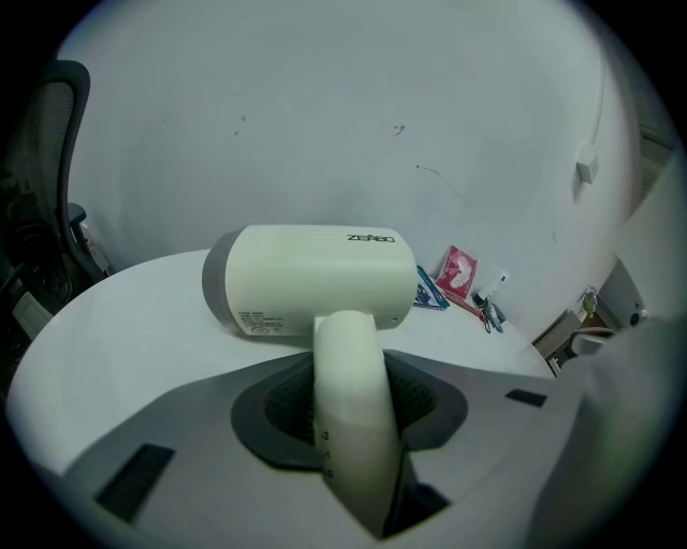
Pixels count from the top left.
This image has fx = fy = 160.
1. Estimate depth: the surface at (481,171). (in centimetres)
21.6 centimetres
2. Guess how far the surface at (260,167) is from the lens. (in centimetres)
22.4 centimetres
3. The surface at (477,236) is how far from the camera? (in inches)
11.5 inches
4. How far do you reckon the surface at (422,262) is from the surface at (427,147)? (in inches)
8.7 inches
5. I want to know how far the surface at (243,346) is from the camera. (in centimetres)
10.0 centimetres
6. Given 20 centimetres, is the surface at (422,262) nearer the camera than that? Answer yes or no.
no
